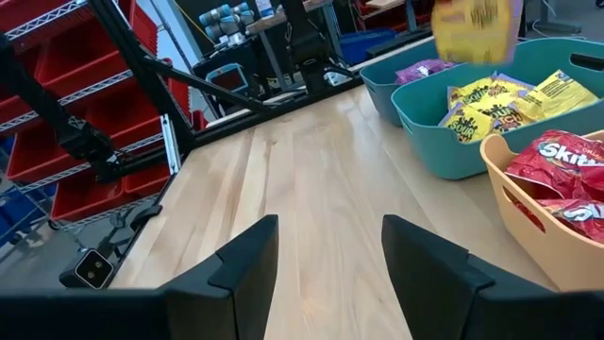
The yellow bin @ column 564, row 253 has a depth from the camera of 17.4 cm.
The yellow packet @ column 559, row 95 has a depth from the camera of 31.7 cm.
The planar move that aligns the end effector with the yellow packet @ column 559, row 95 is 25.8 cm right and 1.9 cm up.
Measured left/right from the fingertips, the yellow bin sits 14.1 cm right.
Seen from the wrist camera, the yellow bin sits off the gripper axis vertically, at 5.0 cm down.
